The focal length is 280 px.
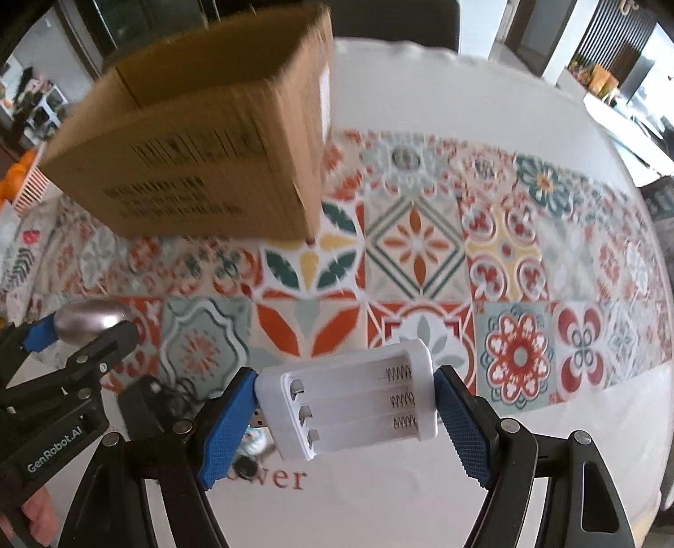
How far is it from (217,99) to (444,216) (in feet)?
0.685

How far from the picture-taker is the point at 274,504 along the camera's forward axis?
0.519 feet

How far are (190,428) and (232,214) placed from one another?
15.4 centimetres

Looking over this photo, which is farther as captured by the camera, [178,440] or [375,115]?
[375,115]

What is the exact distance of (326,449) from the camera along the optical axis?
10.7cm

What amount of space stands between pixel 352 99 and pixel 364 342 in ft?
0.952

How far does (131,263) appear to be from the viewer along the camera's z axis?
0.235m

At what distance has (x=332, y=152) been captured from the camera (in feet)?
0.874

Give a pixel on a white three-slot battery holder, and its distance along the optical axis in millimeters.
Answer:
(348, 412), 107 millimeters

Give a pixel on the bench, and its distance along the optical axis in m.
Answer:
[386,504], 0.156 m

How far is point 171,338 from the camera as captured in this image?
0.207 m

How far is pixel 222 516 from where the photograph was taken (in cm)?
15.2

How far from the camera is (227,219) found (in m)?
0.196

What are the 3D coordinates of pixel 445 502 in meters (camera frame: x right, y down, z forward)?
(0.087, 0.181, 0.152)

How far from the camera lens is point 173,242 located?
0.239 meters

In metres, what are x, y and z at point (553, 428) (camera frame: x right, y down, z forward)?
(0.198, 0.137, 0.164)

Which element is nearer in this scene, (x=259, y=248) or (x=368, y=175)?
(x=259, y=248)

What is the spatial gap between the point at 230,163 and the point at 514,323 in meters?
0.242

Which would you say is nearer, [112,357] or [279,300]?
[112,357]
